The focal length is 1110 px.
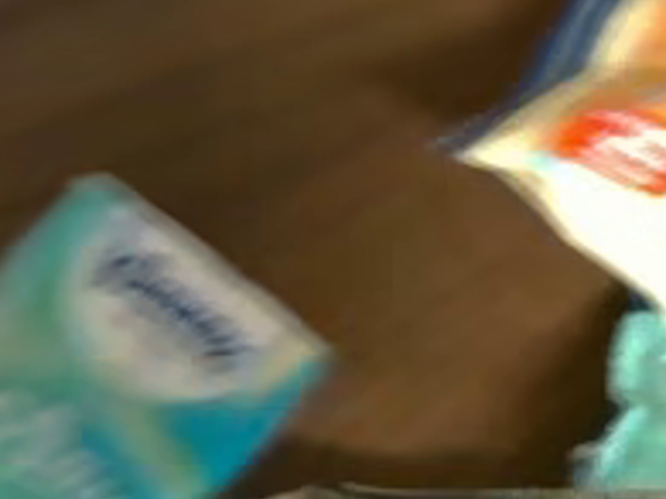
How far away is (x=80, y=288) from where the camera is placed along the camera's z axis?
20.4 cm

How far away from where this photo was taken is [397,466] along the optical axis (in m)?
0.233

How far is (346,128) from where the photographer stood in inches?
10.10

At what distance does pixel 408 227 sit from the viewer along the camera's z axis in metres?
0.251

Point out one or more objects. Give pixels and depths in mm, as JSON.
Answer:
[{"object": "teal packet", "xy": [32, 442], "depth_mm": 196}]

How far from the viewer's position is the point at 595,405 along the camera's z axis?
0.799 feet

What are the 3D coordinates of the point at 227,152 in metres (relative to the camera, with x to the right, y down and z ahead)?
(-0.021, -0.021, 0.250)

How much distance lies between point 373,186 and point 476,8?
5.6 cm

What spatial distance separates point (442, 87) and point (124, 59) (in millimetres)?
69

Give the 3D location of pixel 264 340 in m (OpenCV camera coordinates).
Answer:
(-0.011, 0.016, 0.211)

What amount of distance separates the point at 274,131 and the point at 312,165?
1.1 centimetres

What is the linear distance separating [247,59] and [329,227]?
43mm

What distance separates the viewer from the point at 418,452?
0.234 meters

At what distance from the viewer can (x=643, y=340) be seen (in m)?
0.233

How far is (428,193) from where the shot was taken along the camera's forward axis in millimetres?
254
